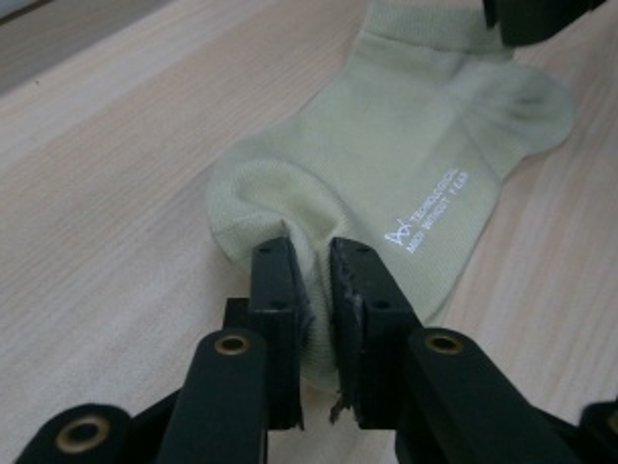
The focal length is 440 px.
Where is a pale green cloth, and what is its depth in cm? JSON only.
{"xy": [377, 171], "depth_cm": 15.6}
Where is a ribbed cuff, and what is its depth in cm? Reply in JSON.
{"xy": [438, 27], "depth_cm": 18.7}
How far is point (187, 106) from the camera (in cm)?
16.5
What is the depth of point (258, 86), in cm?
17.6
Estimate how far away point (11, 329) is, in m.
0.12
